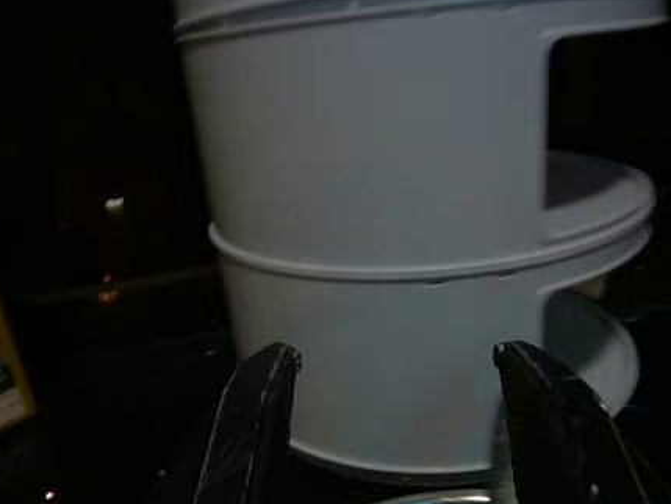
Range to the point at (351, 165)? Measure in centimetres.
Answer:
Looks like 25.8cm.
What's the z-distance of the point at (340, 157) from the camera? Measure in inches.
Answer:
Roughly 10.2in from the viewpoint.
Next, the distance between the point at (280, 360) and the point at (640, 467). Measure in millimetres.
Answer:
Estimated: 53mm.
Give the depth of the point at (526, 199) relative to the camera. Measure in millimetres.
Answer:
259mm from the camera.
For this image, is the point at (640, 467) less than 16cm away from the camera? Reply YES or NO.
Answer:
YES
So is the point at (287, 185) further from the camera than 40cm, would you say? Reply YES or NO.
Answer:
NO
